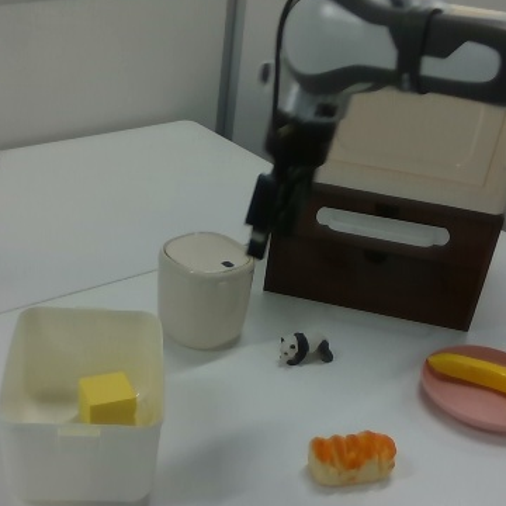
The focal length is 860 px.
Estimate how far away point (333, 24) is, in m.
0.739
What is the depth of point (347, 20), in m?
0.733
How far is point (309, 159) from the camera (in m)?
0.941
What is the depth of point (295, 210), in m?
1.051
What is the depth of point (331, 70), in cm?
75.6
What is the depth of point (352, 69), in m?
0.743
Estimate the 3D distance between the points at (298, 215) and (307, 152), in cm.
12.8
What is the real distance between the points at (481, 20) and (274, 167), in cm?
31.8
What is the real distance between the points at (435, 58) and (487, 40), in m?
0.043
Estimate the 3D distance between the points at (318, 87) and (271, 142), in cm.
17.2
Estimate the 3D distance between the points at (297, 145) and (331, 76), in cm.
17.3
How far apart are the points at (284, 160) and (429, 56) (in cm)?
27.2
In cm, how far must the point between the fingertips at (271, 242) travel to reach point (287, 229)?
4.3
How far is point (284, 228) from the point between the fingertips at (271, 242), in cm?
4.3
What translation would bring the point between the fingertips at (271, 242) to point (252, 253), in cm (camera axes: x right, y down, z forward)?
-2.6, 1.7, -3.9
